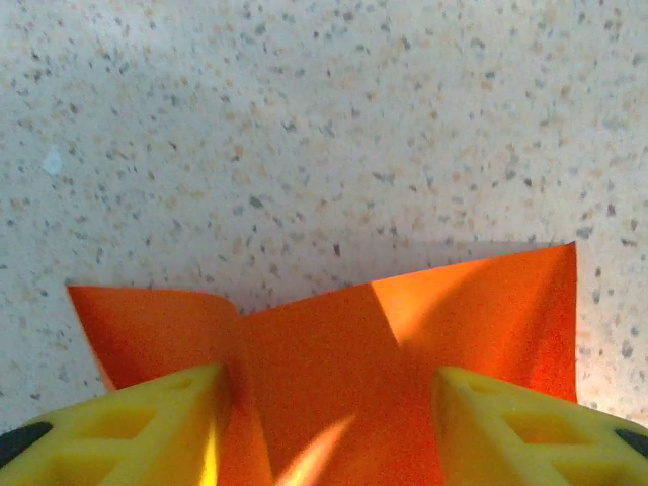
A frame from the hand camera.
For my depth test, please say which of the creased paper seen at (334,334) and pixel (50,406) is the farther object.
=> Pixel (50,406), it's more distant.
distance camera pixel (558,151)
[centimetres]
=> Its depth is about 11.6 cm.
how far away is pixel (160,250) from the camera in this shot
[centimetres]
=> Close to 12.6 cm.
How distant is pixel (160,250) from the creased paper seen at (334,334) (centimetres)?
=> About 6.3 cm.
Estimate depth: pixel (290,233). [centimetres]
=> Approximately 12.2 cm.
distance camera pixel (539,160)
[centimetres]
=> It's 11.6 cm away.
